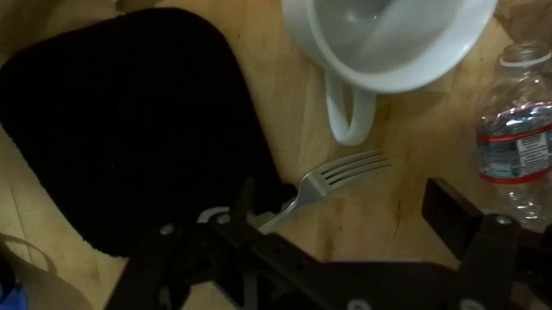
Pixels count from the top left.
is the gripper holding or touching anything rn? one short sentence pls The gripper looks open with nothing held between its jaws, though it's unclear whether it's touching the fork.
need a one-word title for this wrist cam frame Tabletop
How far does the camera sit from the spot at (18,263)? 25.3 cm.
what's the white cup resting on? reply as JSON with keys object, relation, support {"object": "white cup", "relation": "on", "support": "wooden table"}
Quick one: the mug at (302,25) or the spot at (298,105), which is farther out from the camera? The spot at (298,105).
